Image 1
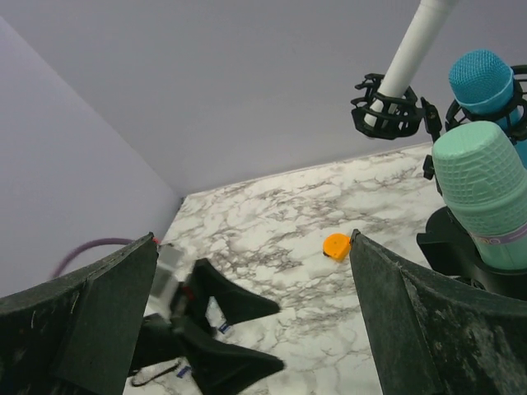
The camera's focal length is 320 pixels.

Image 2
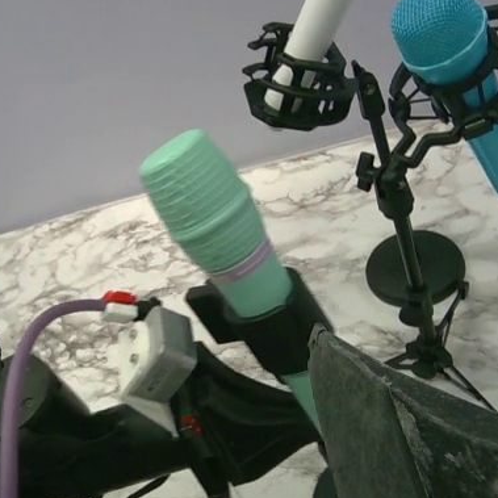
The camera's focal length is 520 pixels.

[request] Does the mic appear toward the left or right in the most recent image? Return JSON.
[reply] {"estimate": "right"}
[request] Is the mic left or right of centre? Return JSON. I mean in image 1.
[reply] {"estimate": "right"}
